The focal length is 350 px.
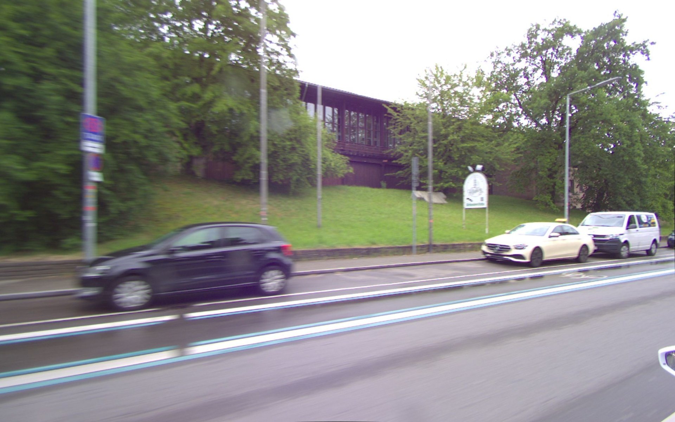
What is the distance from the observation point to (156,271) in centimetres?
592

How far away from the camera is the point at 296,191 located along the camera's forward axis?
2247 cm

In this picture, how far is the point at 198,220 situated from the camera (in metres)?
13.7

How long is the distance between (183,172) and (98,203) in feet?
25.2

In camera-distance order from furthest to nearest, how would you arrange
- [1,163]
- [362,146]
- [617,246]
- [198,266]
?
[362,146], [617,246], [1,163], [198,266]

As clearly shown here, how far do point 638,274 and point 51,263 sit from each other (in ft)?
48.8

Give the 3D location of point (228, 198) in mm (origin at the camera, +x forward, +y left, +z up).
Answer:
(17221, 5537, 699)

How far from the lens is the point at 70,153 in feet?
27.6

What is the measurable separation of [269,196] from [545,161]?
25.1 m

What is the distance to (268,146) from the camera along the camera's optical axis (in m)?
18.2

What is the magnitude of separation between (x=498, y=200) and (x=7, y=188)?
1344 inches

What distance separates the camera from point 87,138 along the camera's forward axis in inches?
329

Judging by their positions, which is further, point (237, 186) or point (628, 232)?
point (237, 186)

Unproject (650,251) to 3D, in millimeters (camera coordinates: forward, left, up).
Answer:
(16419, -14719, -1721)

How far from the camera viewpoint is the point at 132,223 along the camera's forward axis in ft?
39.0

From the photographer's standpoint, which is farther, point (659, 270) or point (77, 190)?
point (659, 270)

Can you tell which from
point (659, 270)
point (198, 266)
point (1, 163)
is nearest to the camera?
point (198, 266)

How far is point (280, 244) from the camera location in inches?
287

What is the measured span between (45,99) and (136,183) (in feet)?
11.1

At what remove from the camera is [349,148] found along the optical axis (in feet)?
116

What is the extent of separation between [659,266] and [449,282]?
808 centimetres

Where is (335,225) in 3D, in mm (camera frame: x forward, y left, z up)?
(16011, 201, -512)

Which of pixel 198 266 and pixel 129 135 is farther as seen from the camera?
pixel 129 135
